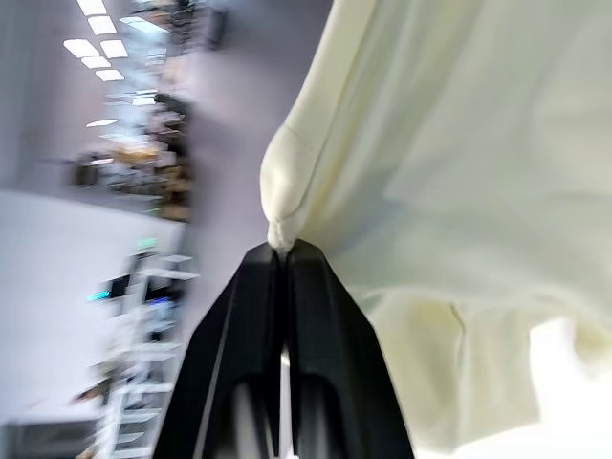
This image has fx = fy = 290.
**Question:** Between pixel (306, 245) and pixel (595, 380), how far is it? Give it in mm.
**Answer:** About 206 mm

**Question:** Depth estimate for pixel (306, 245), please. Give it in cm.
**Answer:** About 7.8 cm

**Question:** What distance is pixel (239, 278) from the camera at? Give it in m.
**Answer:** About 0.071 m

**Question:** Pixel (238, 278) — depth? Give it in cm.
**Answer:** About 7.1 cm

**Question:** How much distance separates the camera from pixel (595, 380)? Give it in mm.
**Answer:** About 166 mm

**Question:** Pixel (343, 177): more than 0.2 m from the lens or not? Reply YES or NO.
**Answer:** NO

